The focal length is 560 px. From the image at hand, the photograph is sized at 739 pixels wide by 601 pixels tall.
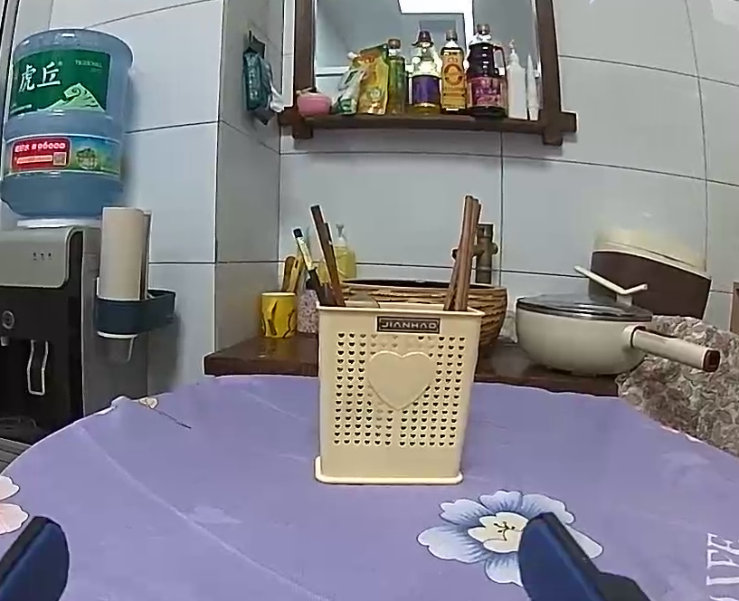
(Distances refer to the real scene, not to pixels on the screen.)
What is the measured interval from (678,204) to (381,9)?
3.132 ft

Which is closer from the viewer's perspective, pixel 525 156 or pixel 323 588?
pixel 323 588

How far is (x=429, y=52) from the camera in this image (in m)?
1.330

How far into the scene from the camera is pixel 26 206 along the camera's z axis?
915 millimetres

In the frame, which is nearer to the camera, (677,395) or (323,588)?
(323,588)

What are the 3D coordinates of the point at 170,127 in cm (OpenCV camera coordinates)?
(-41.1, -37.8, 109.3)

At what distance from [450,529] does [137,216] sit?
76.1cm

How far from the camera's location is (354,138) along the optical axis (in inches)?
56.73

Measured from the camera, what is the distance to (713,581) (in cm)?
28.1

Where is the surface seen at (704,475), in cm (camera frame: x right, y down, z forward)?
(32.6, 15.4, 44.3)

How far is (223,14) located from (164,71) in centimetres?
18.1

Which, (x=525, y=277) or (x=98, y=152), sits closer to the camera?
(x=98, y=152)

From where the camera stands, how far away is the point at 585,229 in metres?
1.367

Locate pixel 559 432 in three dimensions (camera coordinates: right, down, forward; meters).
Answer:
(0.225, 0.147, 0.612)

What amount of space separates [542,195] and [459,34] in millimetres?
478

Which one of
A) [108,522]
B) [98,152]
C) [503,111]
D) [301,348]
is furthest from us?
[503,111]

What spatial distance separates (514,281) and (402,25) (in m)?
0.751

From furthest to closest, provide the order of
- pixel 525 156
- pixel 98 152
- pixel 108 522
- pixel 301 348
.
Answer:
pixel 525 156, pixel 301 348, pixel 98 152, pixel 108 522

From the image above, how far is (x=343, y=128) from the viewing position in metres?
1.423

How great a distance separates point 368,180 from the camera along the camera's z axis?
56.80 inches

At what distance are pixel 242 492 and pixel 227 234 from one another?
0.812 meters

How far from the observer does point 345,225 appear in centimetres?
145.7

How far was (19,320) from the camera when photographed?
86.4 centimetres
